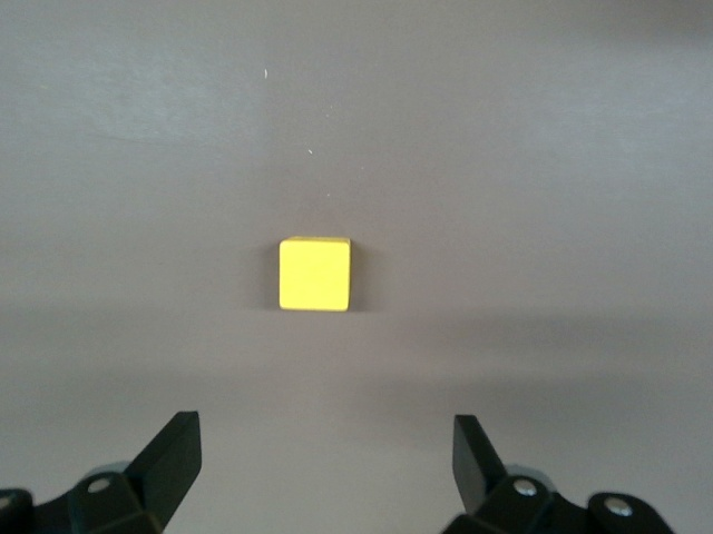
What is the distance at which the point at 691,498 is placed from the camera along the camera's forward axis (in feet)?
1.271

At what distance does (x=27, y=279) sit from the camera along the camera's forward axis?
0.357 meters

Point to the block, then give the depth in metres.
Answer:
(314,275), 0.306 metres

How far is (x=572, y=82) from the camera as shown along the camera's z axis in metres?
0.335

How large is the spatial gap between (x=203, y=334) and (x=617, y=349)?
0.354 meters

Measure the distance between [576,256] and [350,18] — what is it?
0.262 meters

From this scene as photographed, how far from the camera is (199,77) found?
33.4 cm

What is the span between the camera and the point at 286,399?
37.3cm

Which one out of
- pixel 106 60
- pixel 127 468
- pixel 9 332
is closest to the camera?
pixel 127 468

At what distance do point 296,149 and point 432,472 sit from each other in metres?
0.303

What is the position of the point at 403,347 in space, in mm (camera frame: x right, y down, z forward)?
(38, 67, 366)

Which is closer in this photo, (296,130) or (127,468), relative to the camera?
(127,468)

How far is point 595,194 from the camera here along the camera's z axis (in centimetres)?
34.8

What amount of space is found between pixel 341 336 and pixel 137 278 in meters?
0.177

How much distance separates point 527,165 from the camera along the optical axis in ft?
1.129

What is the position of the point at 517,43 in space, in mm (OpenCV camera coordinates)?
(122, -174, 331)

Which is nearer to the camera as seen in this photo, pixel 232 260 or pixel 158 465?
pixel 158 465

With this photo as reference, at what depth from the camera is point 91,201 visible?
34.8cm
